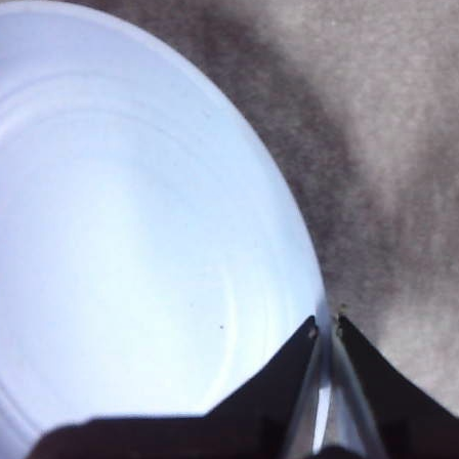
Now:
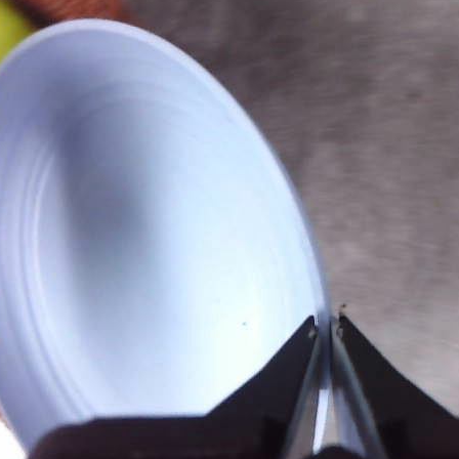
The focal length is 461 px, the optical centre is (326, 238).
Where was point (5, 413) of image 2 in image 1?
out of view
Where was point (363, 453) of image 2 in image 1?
on the gripper
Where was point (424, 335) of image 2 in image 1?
hidden
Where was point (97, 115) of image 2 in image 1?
out of view
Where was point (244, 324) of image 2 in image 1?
moved
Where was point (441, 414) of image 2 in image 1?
on the gripper
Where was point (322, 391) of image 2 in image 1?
moved
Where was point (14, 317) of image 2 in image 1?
out of view
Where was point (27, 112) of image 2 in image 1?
out of view
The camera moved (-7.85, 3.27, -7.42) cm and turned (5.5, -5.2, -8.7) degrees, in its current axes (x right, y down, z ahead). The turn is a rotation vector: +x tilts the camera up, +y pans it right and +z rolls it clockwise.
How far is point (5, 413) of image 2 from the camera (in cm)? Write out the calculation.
In image 1: out of view, so can't triangulate
Estimated depth ≈ 19.0 cm
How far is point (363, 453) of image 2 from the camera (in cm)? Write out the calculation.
In image 1: it moves with the camera, so can't triangulate
Estimated depth ≈ 8.4 cm
